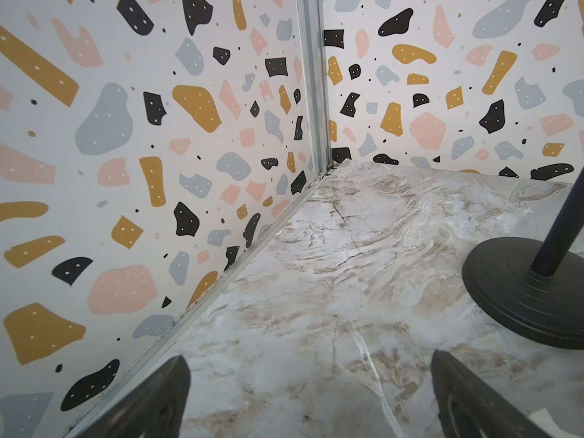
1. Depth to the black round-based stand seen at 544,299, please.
18.4 centimeters
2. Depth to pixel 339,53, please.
41.7 centimeters
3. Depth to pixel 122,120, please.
24.5 centimeters
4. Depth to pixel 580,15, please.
26.3 centimeters
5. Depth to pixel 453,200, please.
33.6 centimeters
